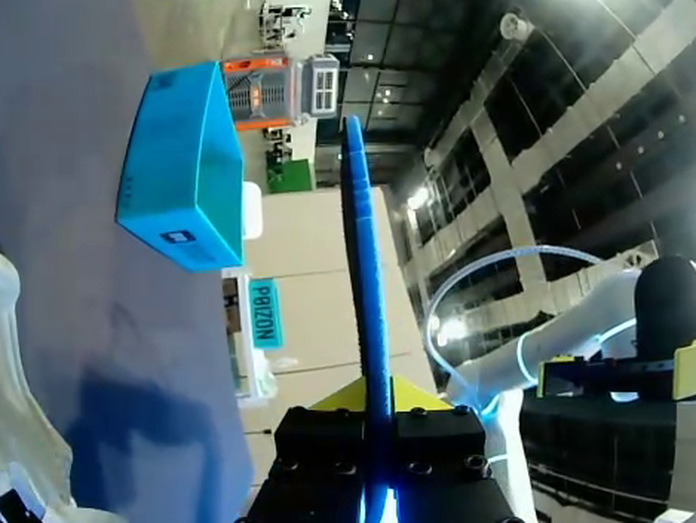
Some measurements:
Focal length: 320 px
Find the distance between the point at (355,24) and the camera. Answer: 236.2 in
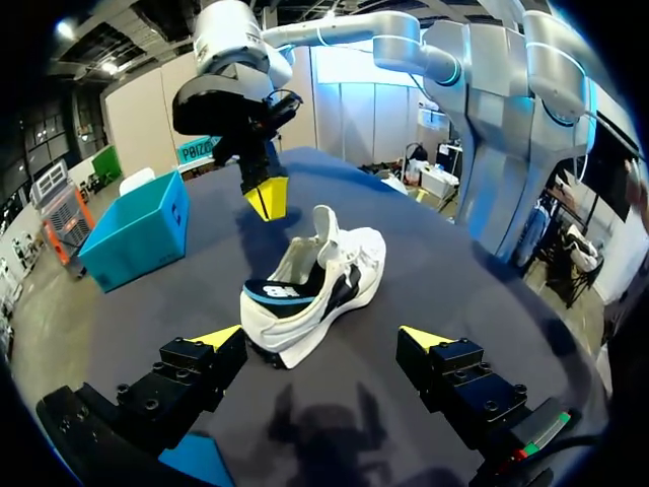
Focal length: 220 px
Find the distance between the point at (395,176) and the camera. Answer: 98.0 in
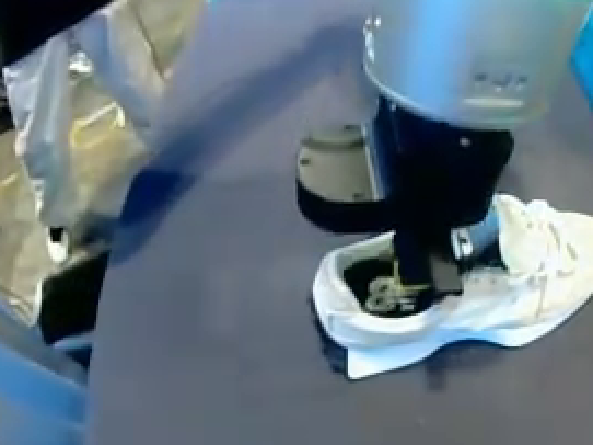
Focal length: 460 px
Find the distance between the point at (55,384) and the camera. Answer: 29.2 in
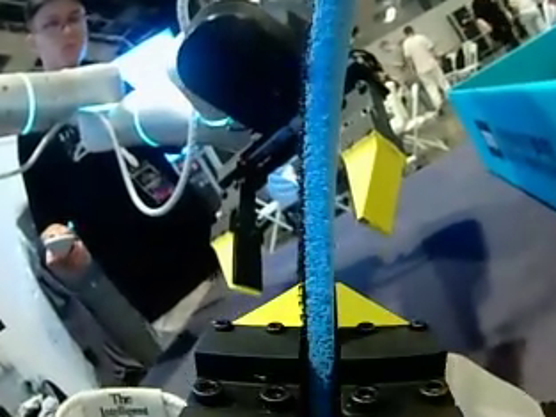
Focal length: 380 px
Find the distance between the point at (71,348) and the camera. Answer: 107.8 in
